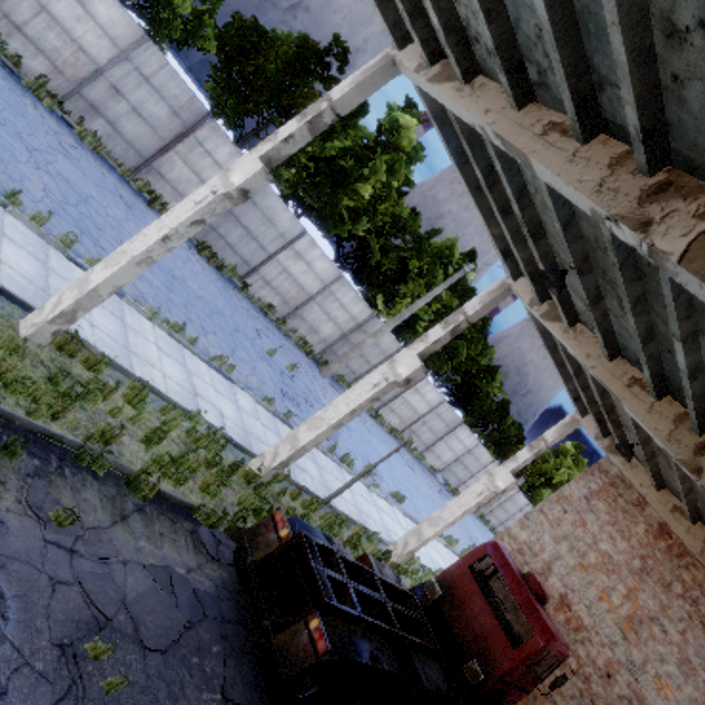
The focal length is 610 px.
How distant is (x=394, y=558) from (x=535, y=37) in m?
16.5

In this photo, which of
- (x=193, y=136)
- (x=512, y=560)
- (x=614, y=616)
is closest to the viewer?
(x=512, y=560)

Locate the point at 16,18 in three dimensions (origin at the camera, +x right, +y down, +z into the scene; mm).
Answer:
(-9607, -9762, 19366)

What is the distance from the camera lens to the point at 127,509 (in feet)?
33.2

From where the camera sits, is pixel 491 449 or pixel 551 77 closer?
pixel 551 77

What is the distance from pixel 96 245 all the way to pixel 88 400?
657cm

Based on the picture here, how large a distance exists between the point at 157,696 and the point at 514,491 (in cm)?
4243

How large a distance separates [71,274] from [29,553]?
7.61m

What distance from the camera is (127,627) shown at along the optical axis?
8.44 m

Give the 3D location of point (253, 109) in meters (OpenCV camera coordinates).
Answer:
(-3.65, -9.39, 24.39)

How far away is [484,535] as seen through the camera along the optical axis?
42510mm

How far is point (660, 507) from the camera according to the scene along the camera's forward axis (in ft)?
52.6

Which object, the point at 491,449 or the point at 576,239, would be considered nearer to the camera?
the point at 576,239

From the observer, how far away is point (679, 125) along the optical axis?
529 cm

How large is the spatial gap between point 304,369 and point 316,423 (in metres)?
12.9

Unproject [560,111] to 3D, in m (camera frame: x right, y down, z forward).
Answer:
(2.54, -2.91, 7.10)

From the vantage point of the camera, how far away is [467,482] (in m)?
43.7

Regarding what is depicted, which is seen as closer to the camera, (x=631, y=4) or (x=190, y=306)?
(x=631, y=4)

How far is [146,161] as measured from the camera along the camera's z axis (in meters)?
22.9

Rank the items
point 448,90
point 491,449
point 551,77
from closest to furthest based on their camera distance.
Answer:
1. point 551,77
2. point 448,90
3. point 491,449

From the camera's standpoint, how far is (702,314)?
7386mm

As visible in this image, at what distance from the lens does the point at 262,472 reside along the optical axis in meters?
14.8

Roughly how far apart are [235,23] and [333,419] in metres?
16.6
